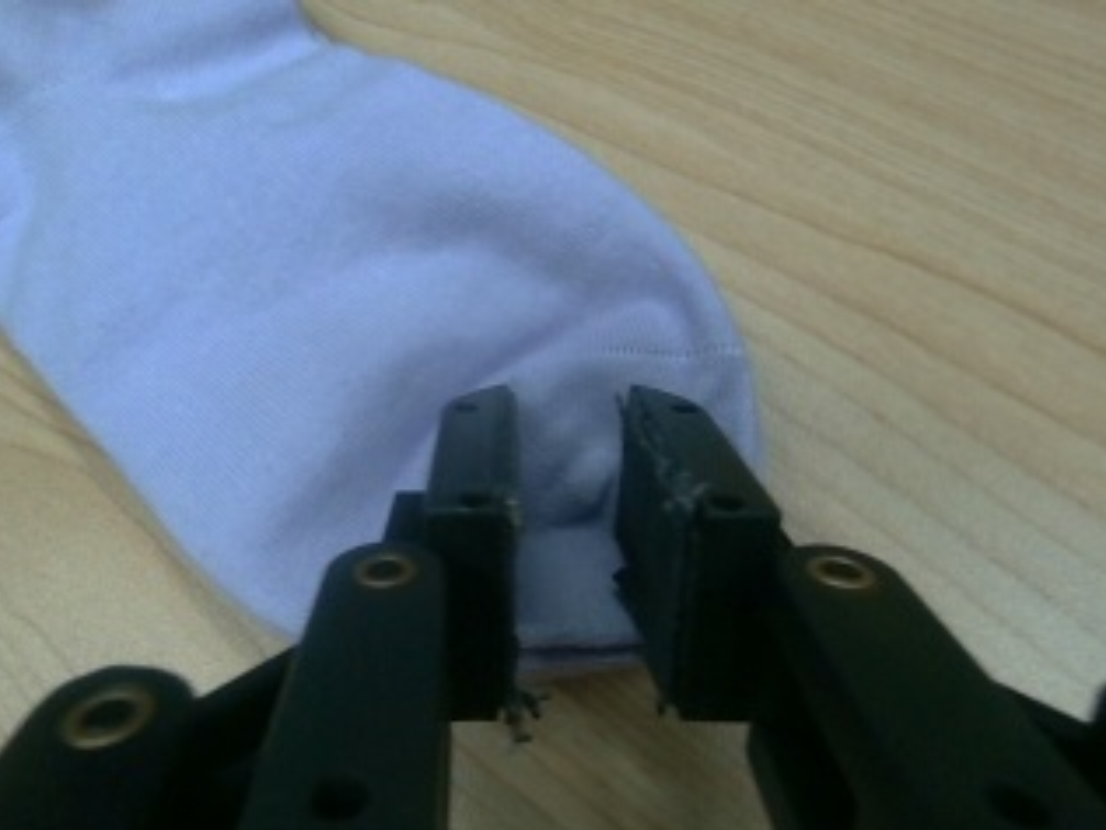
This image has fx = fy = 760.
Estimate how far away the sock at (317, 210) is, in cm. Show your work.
Physical size ≈ 7.6 cm
Edges: (114, 461), (428, 75)
Size in pixels = √((428 - 114)² + (461 - 75)²) = 498 px
Distance = focal length · physical size / size in pixels = 760 · 7.6 / 498 = 11.6 cm
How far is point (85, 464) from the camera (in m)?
0.129
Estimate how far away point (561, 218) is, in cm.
10.0
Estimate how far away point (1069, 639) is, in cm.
10.3
